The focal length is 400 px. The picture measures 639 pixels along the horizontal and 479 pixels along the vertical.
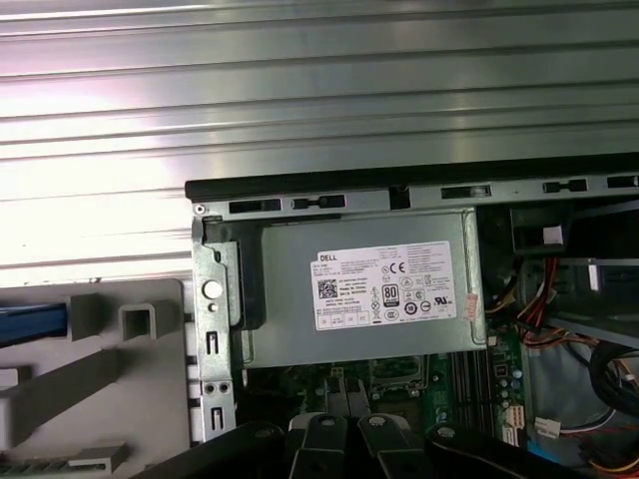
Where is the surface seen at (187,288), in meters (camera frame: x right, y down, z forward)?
(-0.124, 0.041, 0.370)

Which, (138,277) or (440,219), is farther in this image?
(138,277)

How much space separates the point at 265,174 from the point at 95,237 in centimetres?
17.1

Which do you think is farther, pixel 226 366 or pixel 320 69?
pixel 320 69

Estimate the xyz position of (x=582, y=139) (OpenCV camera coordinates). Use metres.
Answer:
(0.261, -0.105, 0.388)

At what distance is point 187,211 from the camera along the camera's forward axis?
1.225 ft

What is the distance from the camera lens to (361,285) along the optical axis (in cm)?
21.6

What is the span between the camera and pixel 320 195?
8.15 inches

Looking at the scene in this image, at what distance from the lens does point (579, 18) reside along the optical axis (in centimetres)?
39.2

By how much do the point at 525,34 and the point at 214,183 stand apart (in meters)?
0.366

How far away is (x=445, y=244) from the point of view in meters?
0.217

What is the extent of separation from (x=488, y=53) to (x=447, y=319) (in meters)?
0.304

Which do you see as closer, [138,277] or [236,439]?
[236,439]

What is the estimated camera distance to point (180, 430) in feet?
1.178

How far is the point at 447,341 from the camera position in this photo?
21.6cm

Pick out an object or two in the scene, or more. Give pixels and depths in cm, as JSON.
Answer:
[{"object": "grey moulded fixture", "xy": [119, 369], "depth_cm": 36.0}, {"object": "flat rectangular metal disk", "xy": [30, 325], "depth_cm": 28.6}]

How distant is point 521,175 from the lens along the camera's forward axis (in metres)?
0.210

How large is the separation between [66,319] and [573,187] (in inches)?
14.90
